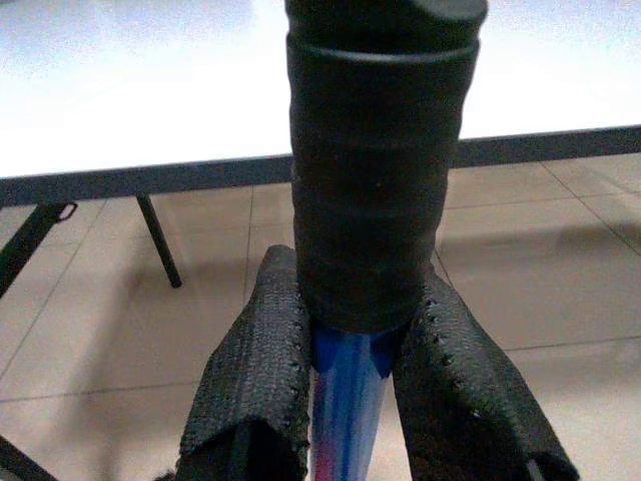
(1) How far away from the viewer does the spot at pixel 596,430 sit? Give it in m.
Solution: 0.750 metres
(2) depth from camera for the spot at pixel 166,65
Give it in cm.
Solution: 28.6 centimetres
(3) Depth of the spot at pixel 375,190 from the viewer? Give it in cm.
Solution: 5.5 centimetres
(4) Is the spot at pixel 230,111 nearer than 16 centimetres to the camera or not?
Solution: No
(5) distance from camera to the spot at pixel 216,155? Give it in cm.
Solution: 18.9 centimetres
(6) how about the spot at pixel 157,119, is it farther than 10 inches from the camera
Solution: No
